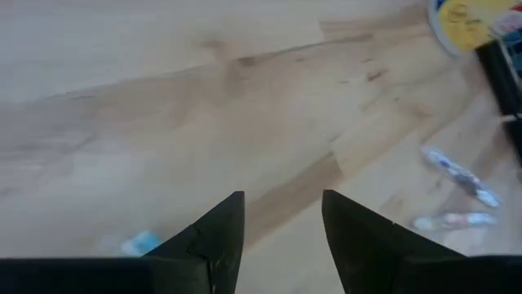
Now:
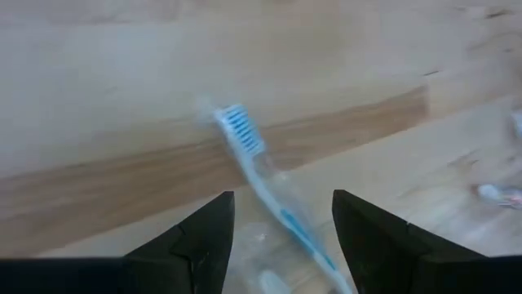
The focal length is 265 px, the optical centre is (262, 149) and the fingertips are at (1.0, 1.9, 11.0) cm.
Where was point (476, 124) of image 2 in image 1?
[391, 167]
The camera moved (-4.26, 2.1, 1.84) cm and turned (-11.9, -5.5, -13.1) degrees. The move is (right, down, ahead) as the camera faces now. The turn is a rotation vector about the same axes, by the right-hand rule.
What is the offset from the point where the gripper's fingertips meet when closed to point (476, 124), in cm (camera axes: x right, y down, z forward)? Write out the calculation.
Same point in image 1: (391, 167)
Lens distortion: small
Corrected for the turn = (391, 167) rotated by (11.9, 5.5, 13.1) degrees = (422, 145)
Shift in x = 422 − 476 = -54 px
Pixels from centre = 422 − 262 = 160 px
Depth = (focal length × move right − pixels from centre × move ahead) / shift = (265 × (-4.26) − 160 × 1.84) / (-54) = (-1128.9 − 294.4) / (-54) = -1423.3 / (-54) = 26.4 cm
Right of the camera ≈ 21.7 cm
Down from the camera ≈ -2.5 cm
Offset = (right, down, depth) − fingertips = (21.7, -2.5, 26.4) − (1.0, 1.9, 11.0) = (20.7, -4.4, 15.4) cm
Is that point where the fingertips would close? no
